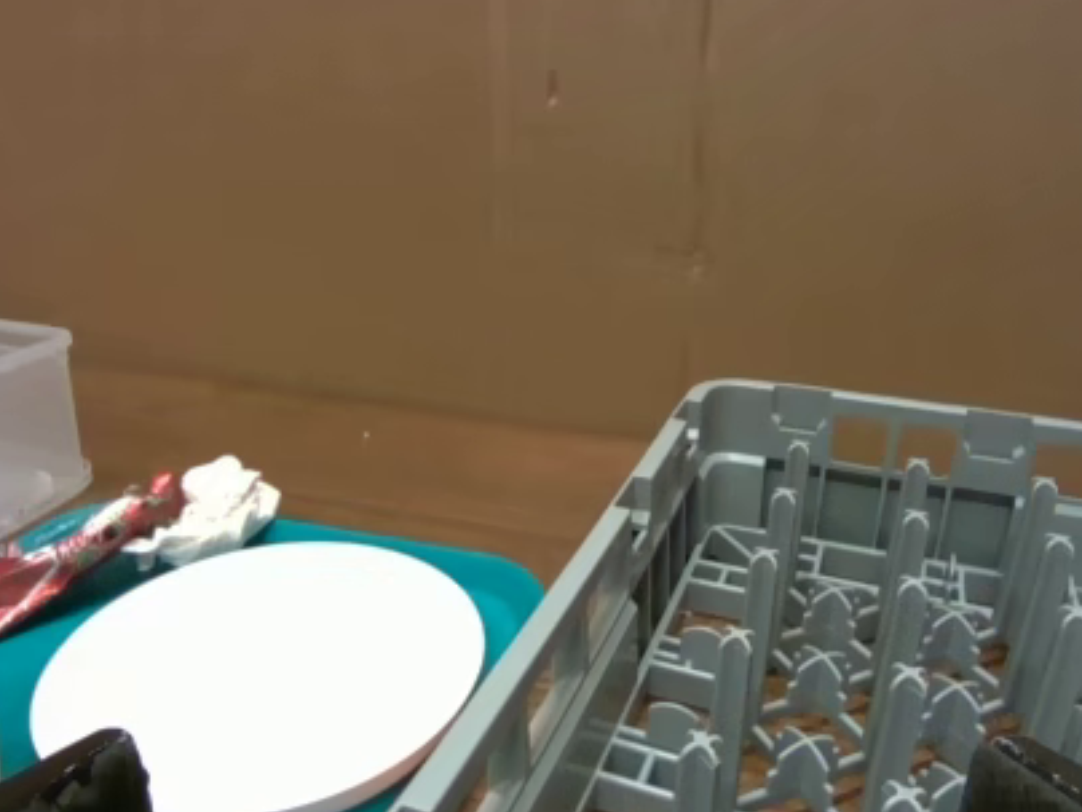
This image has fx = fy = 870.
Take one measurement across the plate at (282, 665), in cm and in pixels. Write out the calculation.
Actual span ≈ 18.3 cm
Edge pixels: (39, 751), (480, 630)
Apparent span = √((480 - 39)² + (751 - 630)²) = 457 px
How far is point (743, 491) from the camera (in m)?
0.481
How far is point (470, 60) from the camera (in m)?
0.596
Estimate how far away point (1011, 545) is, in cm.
44.0
